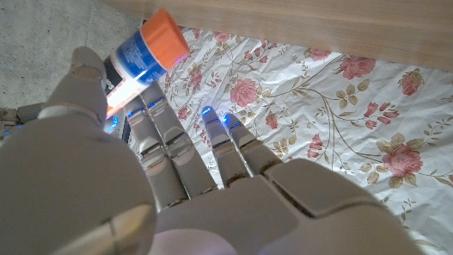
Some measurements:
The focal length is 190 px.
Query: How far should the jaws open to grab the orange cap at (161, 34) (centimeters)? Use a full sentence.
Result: The orange cap at (161, 34) measures 1.8 centimeters across.
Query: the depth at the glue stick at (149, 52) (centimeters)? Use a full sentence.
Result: The glue stick at (149, 52) appears at a camera distance of 10.2 centimeters.
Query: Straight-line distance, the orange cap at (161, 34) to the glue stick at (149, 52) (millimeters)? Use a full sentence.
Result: The segment joining the orange cap at (161, 34) and the glue stick at (149, 52) has a length of 11 millimeters.
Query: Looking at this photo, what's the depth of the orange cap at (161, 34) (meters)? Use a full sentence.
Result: The depth of the orange cap at (161, 34) is 0.098 meters.
